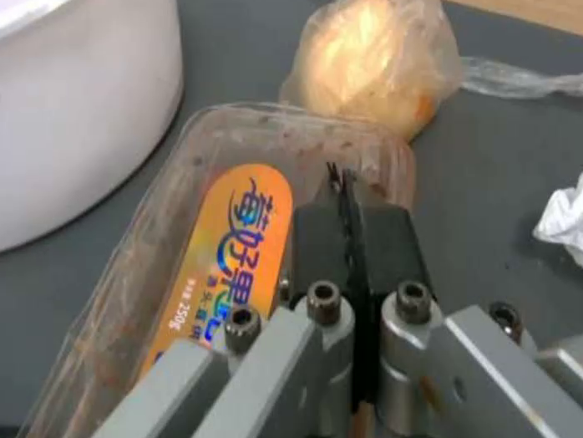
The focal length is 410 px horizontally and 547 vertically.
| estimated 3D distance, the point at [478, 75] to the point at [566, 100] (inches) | 2.0 |
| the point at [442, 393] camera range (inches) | 3.1 |
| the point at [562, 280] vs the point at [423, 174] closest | point at [562, 280] |
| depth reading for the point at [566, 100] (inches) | 8.8 |
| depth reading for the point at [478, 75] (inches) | 9.7 |
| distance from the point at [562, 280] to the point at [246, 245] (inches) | 5.2 |
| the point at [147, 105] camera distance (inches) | 9.5 |
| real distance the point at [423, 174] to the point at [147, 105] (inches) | 6.3 |
